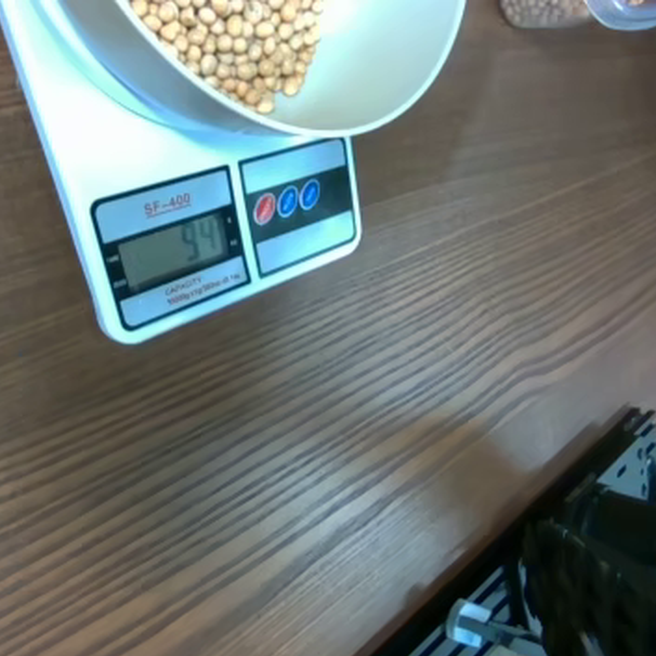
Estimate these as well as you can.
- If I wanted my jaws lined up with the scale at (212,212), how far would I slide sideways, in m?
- Probably 0.021 metres left.
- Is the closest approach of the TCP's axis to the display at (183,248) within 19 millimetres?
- No
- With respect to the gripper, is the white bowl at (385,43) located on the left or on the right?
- Right, judging by the image.
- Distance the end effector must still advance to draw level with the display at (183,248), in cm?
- Estimated 18.0 centimetres.
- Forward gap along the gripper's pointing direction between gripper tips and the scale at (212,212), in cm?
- Estimated 19.3 centimetres.
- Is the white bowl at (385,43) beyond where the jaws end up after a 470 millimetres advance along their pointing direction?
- No
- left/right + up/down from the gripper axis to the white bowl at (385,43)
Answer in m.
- It's 0.050 metres right and 0.072 metres up in the gripper's frame.
